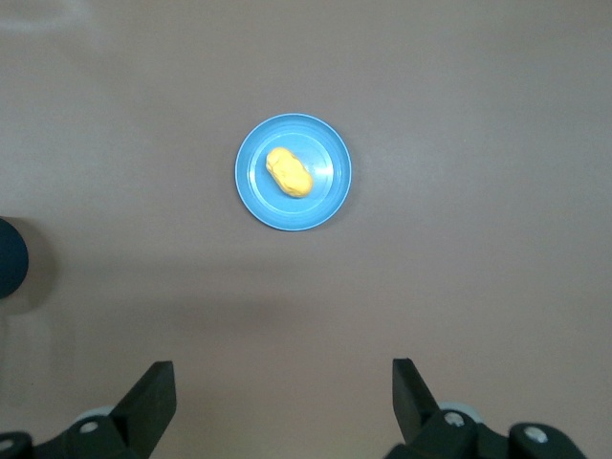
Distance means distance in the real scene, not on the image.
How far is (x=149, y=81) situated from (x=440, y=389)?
75.8cm

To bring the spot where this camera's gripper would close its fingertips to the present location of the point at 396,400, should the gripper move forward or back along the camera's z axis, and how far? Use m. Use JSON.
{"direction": "back", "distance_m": 0.023}

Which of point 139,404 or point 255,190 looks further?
point 255,190

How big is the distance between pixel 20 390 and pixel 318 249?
2.031ft

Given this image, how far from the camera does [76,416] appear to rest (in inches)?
27.11

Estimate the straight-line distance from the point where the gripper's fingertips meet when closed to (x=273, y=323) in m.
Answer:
0.520

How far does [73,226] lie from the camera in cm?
66.3

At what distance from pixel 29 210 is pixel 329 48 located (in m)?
0.608

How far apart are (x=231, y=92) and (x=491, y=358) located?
66.3 centimetres

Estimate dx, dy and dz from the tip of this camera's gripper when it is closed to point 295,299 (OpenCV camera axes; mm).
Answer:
(-11, 64, 502)

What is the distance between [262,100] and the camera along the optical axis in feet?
2.101

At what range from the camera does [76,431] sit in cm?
10.1

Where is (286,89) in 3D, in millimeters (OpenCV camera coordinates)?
(-38, -245, 638)

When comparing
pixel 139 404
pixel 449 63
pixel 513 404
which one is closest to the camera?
pixel 139 404

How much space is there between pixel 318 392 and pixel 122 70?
673 millimetres

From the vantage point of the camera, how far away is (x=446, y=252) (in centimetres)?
65.5

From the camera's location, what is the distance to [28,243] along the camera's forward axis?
26.25 inches

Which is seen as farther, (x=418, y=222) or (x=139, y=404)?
(x=418, y=222)

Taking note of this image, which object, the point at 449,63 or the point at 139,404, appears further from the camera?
the point at 449,63

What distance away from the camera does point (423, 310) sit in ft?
2.176

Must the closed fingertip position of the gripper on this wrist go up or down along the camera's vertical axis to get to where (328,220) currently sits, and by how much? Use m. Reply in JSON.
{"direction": "up", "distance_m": 0.078}

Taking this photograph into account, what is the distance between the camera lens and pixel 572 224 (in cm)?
64.7

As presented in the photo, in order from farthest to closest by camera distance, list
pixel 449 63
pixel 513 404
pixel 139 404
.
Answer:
pixel 513 404 > pixel 449 63 > pixel 139 404

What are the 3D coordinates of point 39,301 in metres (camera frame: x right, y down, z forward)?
(-0.495, 0.130, 0.675)

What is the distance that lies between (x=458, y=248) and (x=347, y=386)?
0.322 meters

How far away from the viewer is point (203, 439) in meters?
0.690

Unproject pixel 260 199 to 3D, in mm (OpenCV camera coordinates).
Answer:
(-83, -55, 643)
